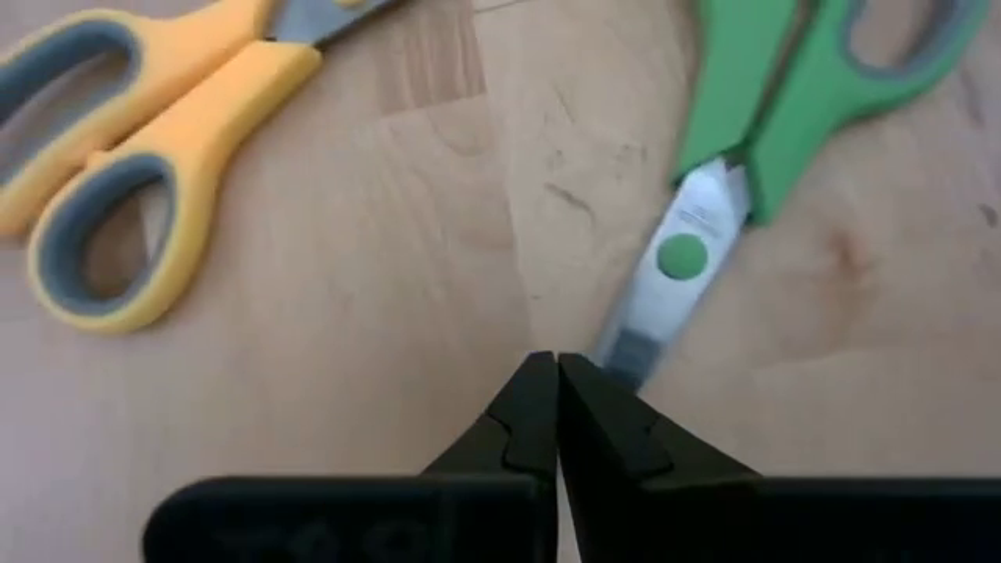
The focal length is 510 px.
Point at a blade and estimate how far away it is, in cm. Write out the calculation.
Position in the image: (707, 211)
Opposite edges: (644, 253), (706, 288)
Span in pixels = sqrt((706 - 644)^2 + (288 - 253)^2) = 71 px
Real span ≈ 1.5 cm
Distance = focal length * real span / span in pixels = 510 * 1.5 / 71 = 10.8 cm
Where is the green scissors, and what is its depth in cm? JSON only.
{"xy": [748, 147], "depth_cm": 10.5}
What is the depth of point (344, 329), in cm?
11.1
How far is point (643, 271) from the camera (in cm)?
10.6
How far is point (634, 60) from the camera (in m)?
0.11
